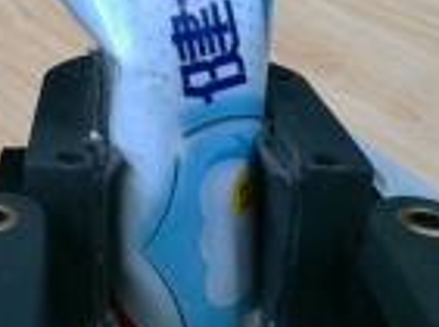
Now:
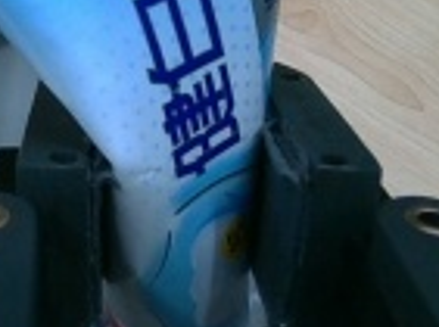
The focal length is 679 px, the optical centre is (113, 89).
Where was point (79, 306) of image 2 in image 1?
on the gripper
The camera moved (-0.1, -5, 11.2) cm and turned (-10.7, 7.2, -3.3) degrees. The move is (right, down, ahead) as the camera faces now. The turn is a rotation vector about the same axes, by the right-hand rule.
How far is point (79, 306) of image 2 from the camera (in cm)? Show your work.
In image 1: it moves with the camera, so can't triangulate
Depth by eye ≈ 8.0 cm
